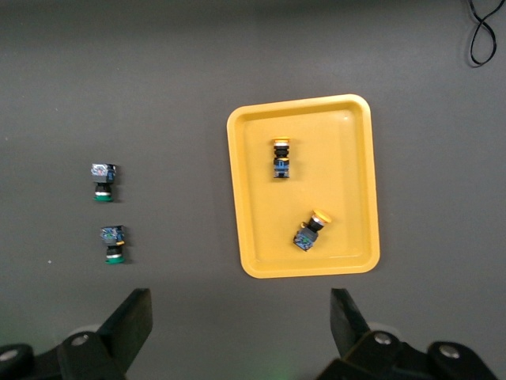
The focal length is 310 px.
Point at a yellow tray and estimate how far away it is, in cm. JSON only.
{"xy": [329, 131], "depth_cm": 58.6}
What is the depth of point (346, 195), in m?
0.594
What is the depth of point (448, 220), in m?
0.576
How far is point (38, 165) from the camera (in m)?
0.674
